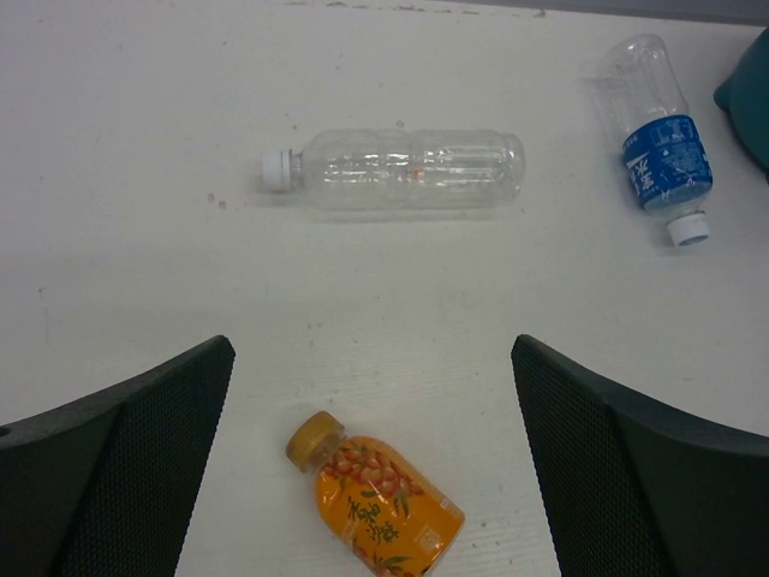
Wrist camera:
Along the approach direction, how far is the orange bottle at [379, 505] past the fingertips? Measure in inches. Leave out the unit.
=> 0.3
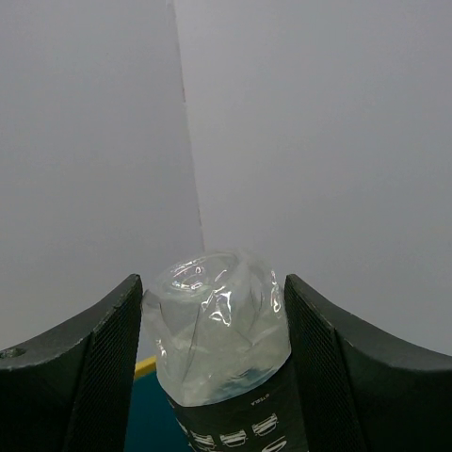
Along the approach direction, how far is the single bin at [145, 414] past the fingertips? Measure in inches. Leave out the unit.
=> 0.6
